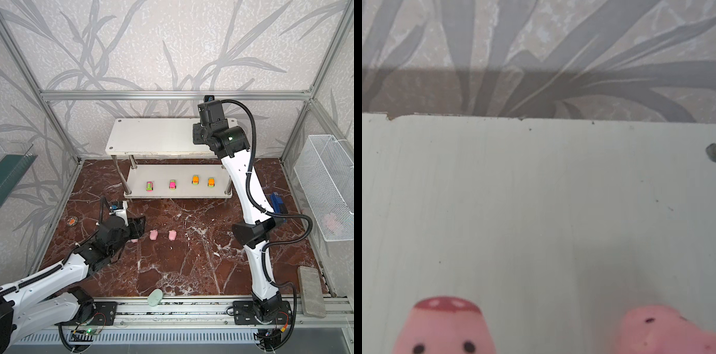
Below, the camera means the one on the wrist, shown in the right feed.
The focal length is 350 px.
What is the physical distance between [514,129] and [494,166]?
0.027 meters

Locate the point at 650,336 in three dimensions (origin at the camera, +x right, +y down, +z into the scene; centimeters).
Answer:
(3.4, 5.0, 12.9)

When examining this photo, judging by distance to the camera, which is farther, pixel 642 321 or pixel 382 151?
pixel 382 151

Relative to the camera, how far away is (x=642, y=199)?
7.45 inches

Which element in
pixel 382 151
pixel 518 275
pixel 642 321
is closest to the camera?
pixel 642 321

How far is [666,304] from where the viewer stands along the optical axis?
162 mm

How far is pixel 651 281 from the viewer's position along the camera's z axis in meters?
0.166

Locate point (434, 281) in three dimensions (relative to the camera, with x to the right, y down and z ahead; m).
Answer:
(-0.046, 0.043, 0.147)

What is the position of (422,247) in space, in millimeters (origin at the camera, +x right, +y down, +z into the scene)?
(-54, 31, 154)

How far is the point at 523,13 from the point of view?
12.84 inches

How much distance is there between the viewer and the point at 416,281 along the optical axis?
0.145 metres

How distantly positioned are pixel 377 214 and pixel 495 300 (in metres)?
0.068

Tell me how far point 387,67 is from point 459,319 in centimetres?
33.6

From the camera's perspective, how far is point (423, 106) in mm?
397

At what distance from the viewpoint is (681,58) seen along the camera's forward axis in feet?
1.266

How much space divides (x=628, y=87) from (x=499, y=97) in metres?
0.134

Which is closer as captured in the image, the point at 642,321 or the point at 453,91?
the point at 642,321

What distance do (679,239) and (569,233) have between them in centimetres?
4.8

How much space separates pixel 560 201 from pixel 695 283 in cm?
6.3

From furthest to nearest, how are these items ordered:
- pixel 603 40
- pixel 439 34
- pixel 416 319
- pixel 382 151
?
pixel 603 40, pixel 439 34, pixel 382 151, pixel 416 319

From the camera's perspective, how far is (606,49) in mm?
367

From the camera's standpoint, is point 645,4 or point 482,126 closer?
point 482,126

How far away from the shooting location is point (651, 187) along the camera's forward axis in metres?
0.194
